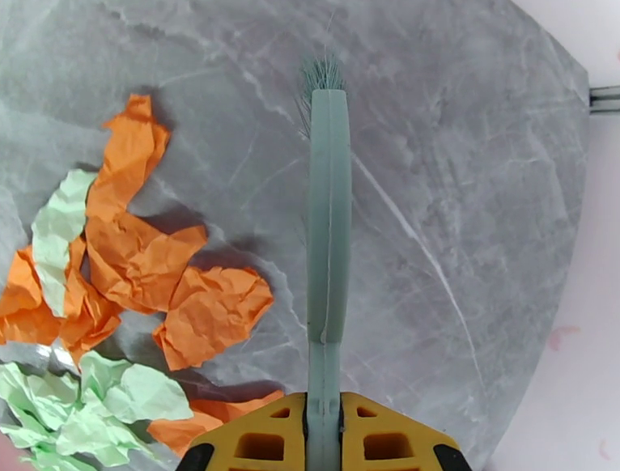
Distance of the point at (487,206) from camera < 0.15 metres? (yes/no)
No.
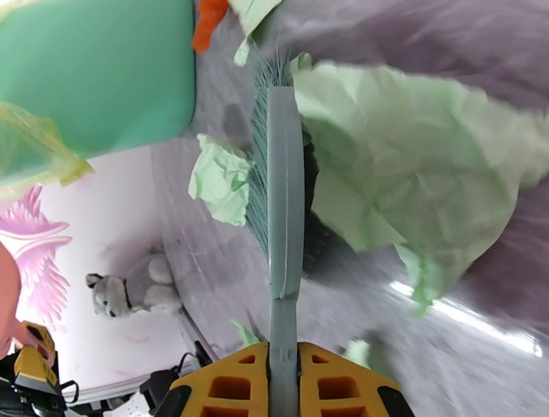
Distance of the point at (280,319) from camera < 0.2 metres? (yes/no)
Yes.
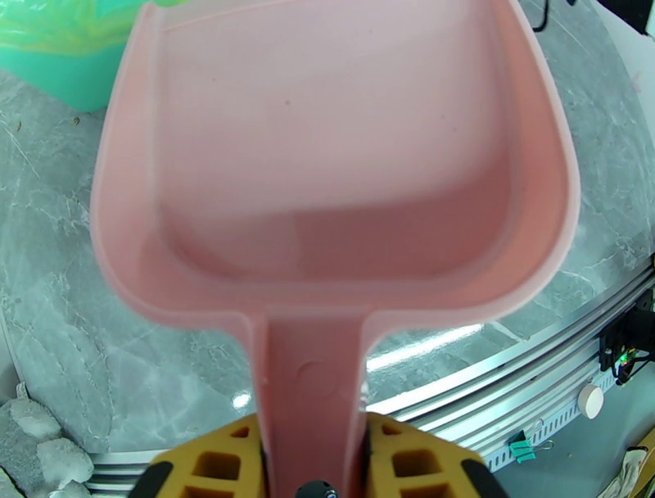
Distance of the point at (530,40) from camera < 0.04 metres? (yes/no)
No.
